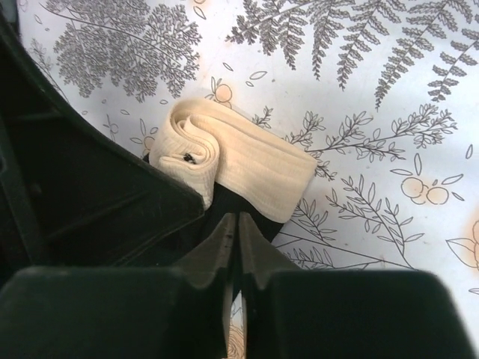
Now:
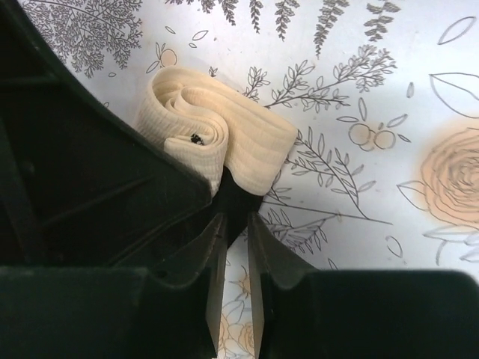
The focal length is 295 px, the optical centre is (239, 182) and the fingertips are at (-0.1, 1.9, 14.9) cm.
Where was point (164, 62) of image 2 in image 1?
[218, 96]
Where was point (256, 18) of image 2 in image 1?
[317, 65]
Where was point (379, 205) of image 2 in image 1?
[425, 256]
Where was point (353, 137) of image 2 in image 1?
[405, 189]
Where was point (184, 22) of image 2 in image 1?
[243, 61]
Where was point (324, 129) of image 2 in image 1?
[376, 178]
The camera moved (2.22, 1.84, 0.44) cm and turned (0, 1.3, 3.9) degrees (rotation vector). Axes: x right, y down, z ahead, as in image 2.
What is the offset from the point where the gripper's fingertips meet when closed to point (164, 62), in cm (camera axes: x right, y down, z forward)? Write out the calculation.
Match in image 1: (218, 96)
Lens distortion: small
Without the rotation = (218, 96) rotated by (0, -1.3, -3.9) degrees = (205, 98)
Disparity in x = 205 - 164 = 41 px
Pixels from centre = 205 - 239 = -34 px
Depth = (focal length * move right - pixels from centre * move ahead) / disparity = (295 * 2.22 - (-34) * 0.44) / 41 = (654.9 - (-14.96)) / 41 = 669.86 / 41 = 16.3 cm
Right of the camera = (x - centre x) * depth / focal length = (164 - 239) * 16.3 / 295 = -4.1 cm
Down from the camera = (y - centre y) * depth / focal length = (62 - 182) * 16.3 / 295 = -6.6 cm
Offset = (right, down, depth) - fingertips = (-4.1, -6.6, 16.3) - (-0.1, 1.9, 14.9) = (-4.0, -8.5, 1.4) cm
Between the fingers? no
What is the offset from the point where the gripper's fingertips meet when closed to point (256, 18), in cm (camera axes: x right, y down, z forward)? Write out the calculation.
Match in image 1: (317, 65)
Lens distortion: small
Without the rotation = (317, 65) rotated by (0, -1.3, -3.9) degrees = (302, 61)
Disparity in x = 302 - 256 = 46 px
Pixels from centre = 302 - 239 = 63 px
Depth = (focal length * move right - pixels from centre * move ahead) / disparity = (295 * 2.22 - 63 * 0.44) / 46 = (654.9 - 27.72) / 46 = 627.18 / 46 = 13.6 cm
Right of the camera = (x - centre x) * depth / focal length = (256 - 239) * 13.6 / 295 = 0.8 cm
Down from the camera = (y - centre y) * depth / focal length = (18 - 182) * 13.6 / 295 = -7.6 cm
Offset = (right, down, depth) - fingertips = (0.8, -7.6, 13.6) - (-0.1, 1.9, 14.9) = (0.9, -9.5, -1.3) cm
Between the fingers? no
